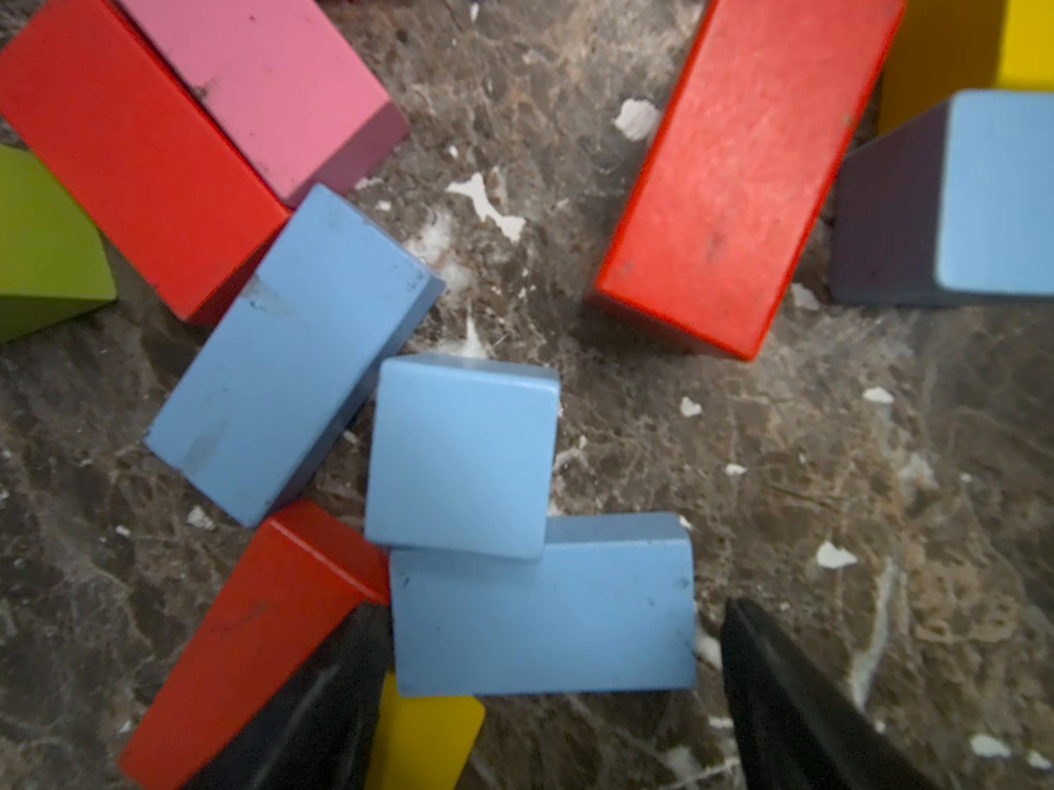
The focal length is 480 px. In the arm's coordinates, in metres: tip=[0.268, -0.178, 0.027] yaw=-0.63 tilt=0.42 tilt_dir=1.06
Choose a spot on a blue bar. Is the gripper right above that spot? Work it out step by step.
Blue bar: at (540, 645)
Going straight down, the gripper lands at: (547, 619)
Offset right in the picture: about -0.001 m
Offset up in the picture: about -0.005 m
Picture right, in the arm's axes = (cos(yaw), sin(yaw)) = (cos(-0.63), sin(-0.63)) = (0.808, -0.589)
Picture up, in the arm's axes = (-sin(yaw), cos(yaw)) = (0.589, 0.808)
Move = offset right * picture right + offset up * picture up = -0.001 * (0.808, -0.589) + (-0.005) * (0.589, 0.808) = (-0.004, -0.003) m
Target = tip + move = (0.268, -0.178) + (-0.004, -0.003) = (0.264, -0.181) m
Distance to move = sqrt((-0.004)^2 + (-0.003)^2) = 0.005 m
Lined up (within 0.02 m)? 0.005 < 0.02, so yes
